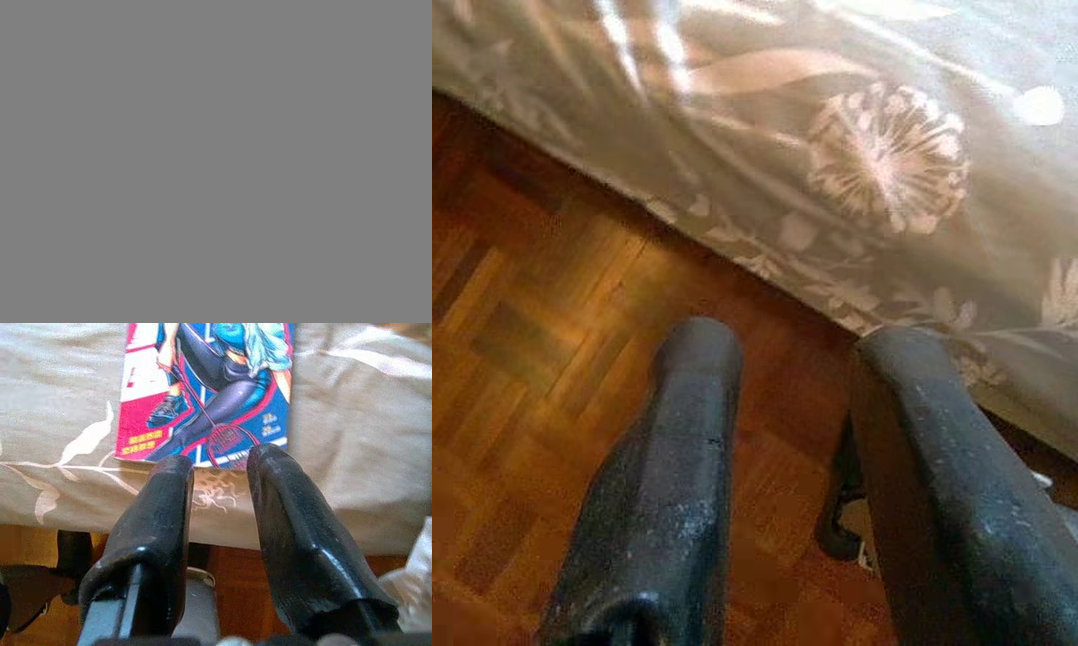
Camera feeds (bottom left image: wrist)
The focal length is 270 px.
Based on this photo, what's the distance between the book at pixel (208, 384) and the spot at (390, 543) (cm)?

21.9

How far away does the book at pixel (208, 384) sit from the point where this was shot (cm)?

23.2

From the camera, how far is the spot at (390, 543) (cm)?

24.5

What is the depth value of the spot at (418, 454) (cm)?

23.6

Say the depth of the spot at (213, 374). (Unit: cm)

23.2

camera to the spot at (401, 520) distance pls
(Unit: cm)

23.9

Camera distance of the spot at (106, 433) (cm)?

24.3

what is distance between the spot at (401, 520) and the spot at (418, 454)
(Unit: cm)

6.1

